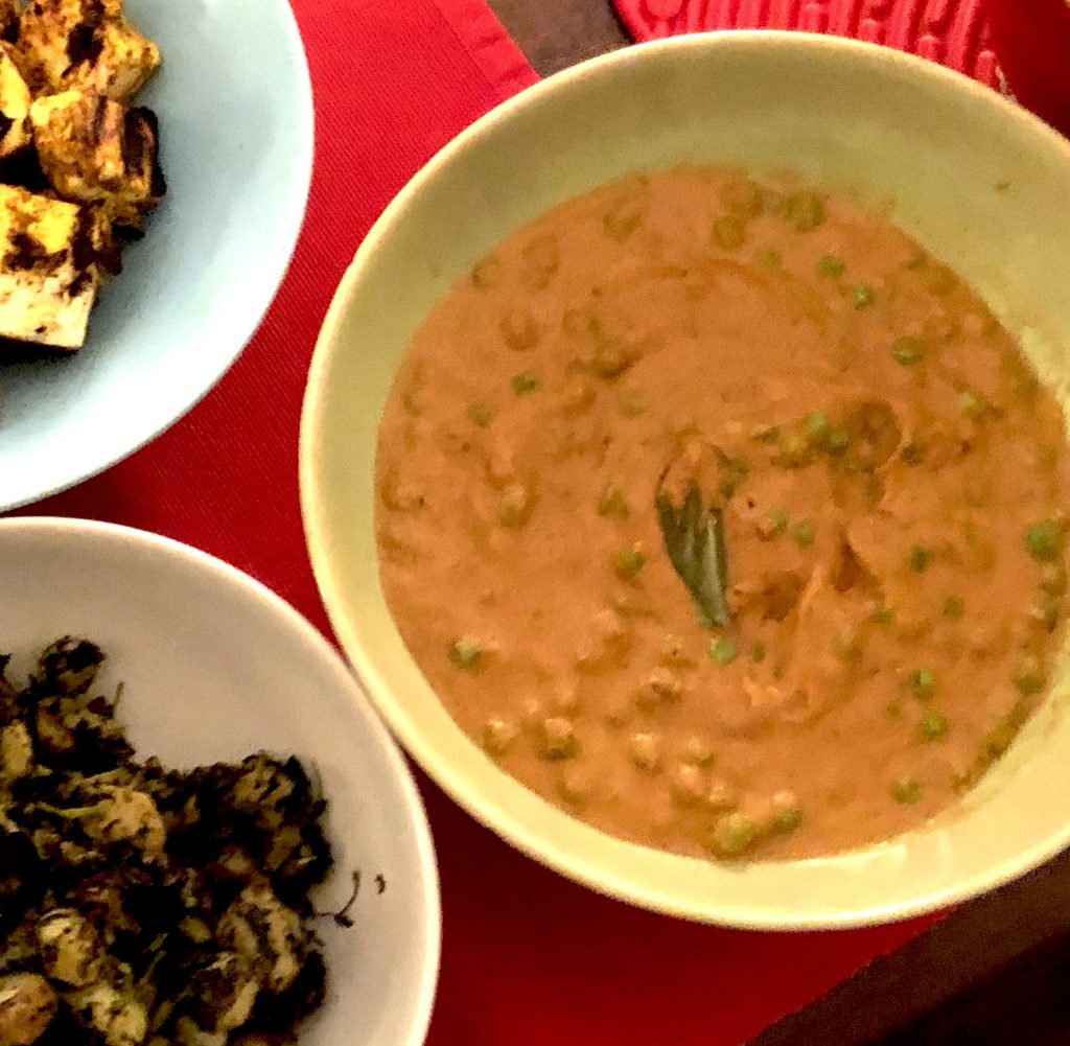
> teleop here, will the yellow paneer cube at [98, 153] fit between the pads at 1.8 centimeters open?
nope
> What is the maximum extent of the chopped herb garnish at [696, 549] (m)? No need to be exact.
approximately 0.04 meters
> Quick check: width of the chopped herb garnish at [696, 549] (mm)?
approximately 15 millimeters
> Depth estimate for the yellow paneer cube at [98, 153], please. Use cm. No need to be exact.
approximately 50 centimeters
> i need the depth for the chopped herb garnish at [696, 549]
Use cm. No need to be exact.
approximately 50 centimeters
